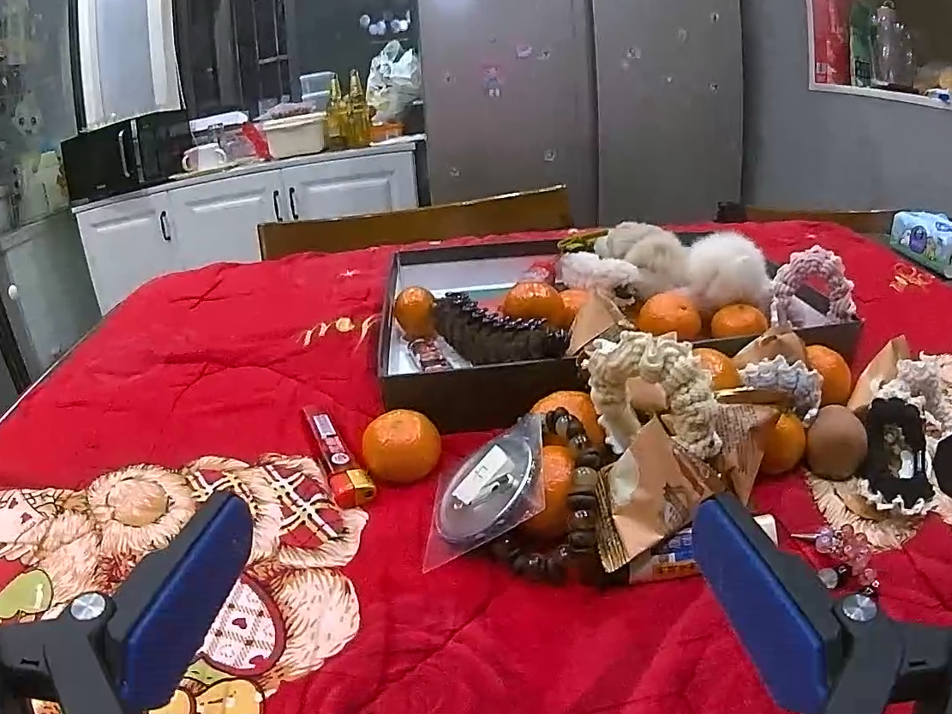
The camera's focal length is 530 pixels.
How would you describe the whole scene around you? My two blue-padded gripper fingers are over a table covered in red fabric with a cartoon bear design. Oranges, scrunchies, wrapped snacks, beaded items and fluffy things are piled in and around a shallow dark box. Behind the table are white cabinets with bottles and containers on top, and tall grey doors.
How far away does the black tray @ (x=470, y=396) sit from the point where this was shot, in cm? 26.7
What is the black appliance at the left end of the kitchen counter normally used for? It looks like a microwave, which is normally used for heating food.
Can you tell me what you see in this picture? I see a table with a red cover, holding a dark open box, oranges, hair ties, snack packets and other small items, with a kitchen counter behind it.
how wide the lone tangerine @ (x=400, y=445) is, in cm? 3.8
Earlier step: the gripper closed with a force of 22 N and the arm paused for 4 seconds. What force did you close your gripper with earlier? I closed my gripper with a force of 22 N.
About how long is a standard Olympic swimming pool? A standard Olympic swimming pool is 50 metres long.
